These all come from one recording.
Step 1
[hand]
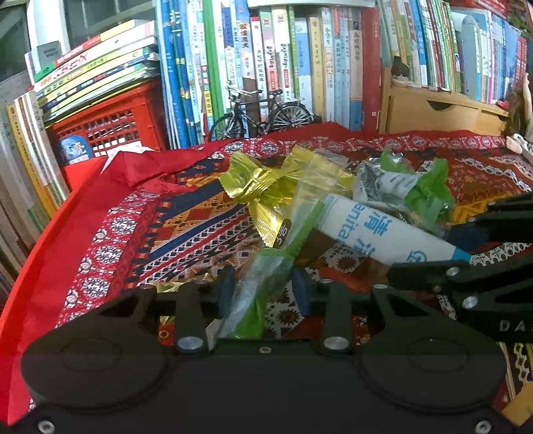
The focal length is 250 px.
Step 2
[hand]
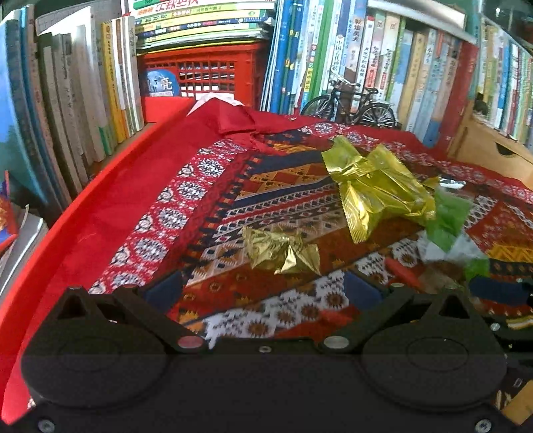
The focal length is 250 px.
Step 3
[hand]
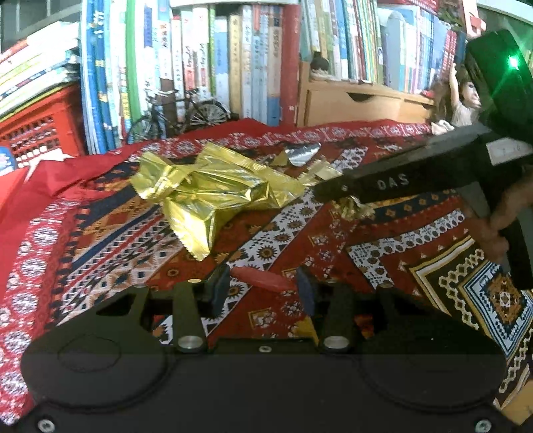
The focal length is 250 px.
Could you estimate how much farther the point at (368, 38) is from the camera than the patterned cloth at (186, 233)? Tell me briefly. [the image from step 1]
6.3 cm farther.
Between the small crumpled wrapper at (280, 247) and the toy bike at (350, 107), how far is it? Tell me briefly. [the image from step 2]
Straight line: 30.5 cm.
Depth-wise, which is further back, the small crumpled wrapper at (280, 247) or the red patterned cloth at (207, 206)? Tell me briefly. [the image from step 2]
The red patterned cloth is more distant.
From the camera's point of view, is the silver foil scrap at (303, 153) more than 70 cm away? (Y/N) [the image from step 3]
N
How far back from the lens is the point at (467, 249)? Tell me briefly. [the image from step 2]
Somewhere near 17.6 cm.
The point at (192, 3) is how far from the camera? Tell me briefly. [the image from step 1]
Close to 24.8 cm.
